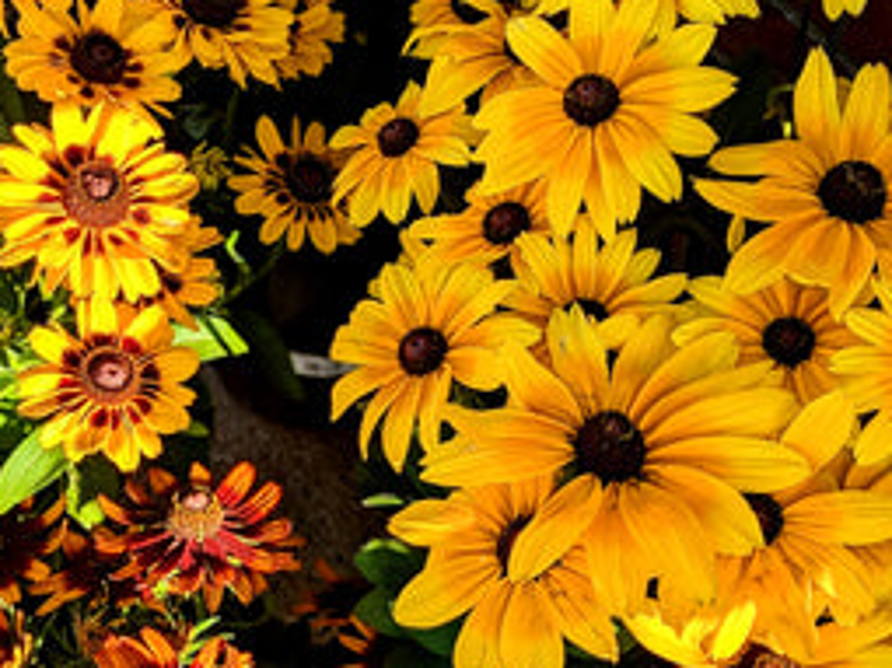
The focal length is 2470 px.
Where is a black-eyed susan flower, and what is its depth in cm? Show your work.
Pixel: (631, 456)
Edge pixels: (435, 452), (802, 466)
Apparent span = sqrt((802 - 435)^2 + (466 - 452)^2) = 367 px
Physical span ≈ 11.5 cm
Depth = focal length * physical span / apparent span = 2470 * 11.5 / 367 = 77.4 cm
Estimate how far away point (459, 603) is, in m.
0.82
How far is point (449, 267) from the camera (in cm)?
88.5
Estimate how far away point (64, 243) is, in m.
0.87
